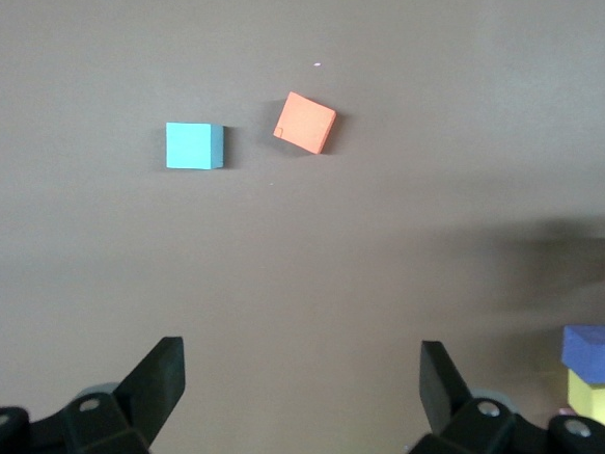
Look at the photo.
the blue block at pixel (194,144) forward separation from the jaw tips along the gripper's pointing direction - 37.0cm
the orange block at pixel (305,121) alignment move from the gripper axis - 1.9cm left, 14.4cm up
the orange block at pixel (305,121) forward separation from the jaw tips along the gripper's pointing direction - 36.7cm
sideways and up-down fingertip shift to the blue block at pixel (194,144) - 16.4cm left, 11.4cm up
